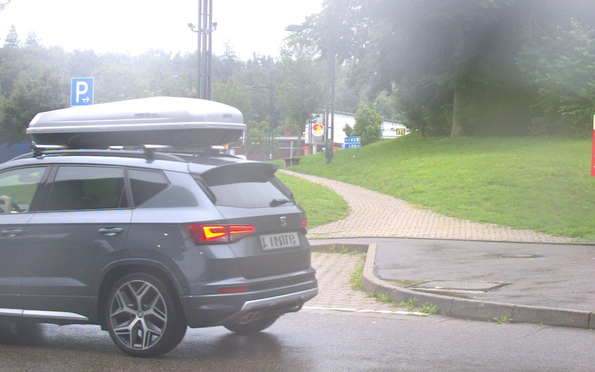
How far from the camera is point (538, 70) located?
42.5 meters

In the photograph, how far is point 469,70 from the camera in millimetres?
45038

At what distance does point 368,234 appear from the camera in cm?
2163

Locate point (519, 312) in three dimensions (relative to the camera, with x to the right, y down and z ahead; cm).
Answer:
(206, 117, 1127)

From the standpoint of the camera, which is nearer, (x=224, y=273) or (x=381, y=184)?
(x=224, y=273)

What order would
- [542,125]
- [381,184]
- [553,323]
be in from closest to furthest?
[553,323] → [381,184] → [542,125]

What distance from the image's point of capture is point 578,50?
137 feet

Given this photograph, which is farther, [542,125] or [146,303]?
[542,125]

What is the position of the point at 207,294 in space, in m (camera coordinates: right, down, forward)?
(-0.67, 0.80, 9.00)

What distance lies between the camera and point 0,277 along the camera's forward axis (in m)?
9.89

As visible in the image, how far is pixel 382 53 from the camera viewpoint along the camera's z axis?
162 feet

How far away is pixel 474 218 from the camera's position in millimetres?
23936

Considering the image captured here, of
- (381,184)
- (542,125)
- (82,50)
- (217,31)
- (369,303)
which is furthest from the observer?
(542,125)

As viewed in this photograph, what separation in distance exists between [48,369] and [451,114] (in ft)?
137

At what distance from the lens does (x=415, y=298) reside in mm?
12632

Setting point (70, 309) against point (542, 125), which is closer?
point (70, 309)

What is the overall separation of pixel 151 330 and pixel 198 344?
1.57 feet

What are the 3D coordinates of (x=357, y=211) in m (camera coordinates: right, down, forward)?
(1.26, 0.53, 25.65)

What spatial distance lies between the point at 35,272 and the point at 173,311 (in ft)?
4.38

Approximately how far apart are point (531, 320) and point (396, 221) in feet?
41.7

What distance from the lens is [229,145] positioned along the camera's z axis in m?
9.70

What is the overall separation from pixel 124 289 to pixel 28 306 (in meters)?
0.97

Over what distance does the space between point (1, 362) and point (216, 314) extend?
1.69 m
